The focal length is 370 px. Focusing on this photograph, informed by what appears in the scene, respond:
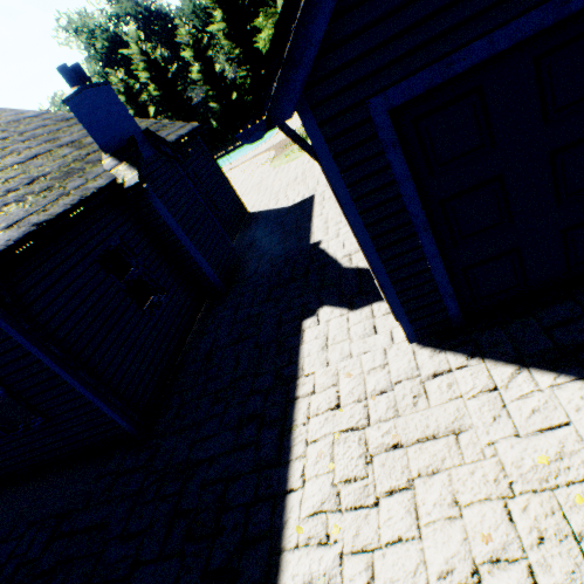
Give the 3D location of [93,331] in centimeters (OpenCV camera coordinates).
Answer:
(-333, 68, 656)

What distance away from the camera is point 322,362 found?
223 inches

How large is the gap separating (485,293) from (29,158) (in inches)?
360

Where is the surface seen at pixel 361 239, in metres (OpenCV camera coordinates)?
(0.80, -0.60, 4.23)

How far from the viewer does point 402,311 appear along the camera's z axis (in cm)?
473

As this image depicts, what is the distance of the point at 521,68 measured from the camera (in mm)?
3258

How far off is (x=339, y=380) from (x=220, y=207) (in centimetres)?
937

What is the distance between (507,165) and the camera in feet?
12.2

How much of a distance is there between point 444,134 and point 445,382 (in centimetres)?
270

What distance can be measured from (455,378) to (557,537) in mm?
1764

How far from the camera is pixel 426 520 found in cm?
324

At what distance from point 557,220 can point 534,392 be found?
1.91 meters

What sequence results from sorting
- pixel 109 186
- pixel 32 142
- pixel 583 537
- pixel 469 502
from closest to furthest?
pixel 583 537 < pixel 469 502 < pixel 109 186 < pixel 32 142

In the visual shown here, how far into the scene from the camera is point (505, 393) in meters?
3.76

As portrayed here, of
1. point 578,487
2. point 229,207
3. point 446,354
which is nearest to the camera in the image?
point 578,487

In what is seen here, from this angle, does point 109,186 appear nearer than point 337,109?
No

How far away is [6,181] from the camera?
23.6 ft

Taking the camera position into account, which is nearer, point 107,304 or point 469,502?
point 469,502

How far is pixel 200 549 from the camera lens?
166 inches

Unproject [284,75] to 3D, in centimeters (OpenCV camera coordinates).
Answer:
(-4, -170, 298)

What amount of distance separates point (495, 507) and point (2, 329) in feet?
20.8

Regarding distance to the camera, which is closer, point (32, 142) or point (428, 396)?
point (428, 396)

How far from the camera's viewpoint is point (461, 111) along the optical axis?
349 cm
